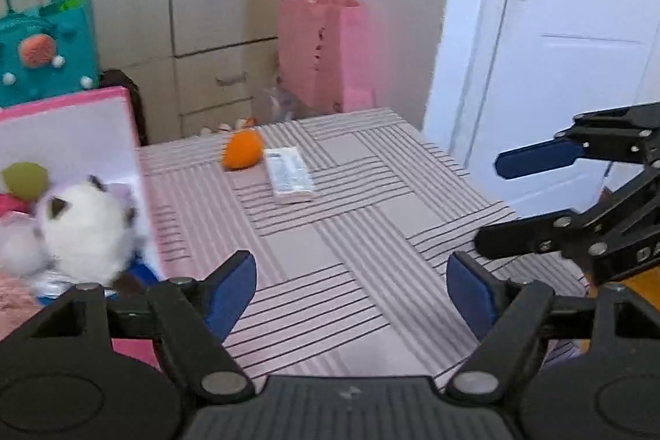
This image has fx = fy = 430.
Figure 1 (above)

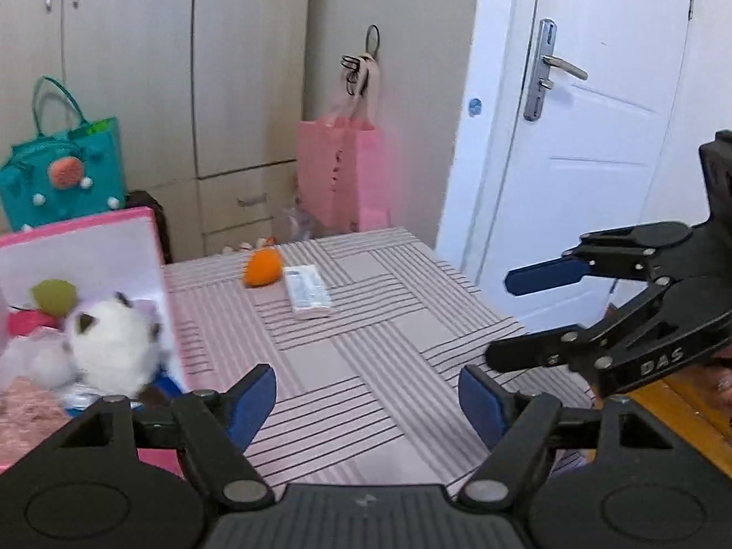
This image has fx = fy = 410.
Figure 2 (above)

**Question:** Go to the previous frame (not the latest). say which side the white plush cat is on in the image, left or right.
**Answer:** Left.

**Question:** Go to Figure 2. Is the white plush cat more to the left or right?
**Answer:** Left.

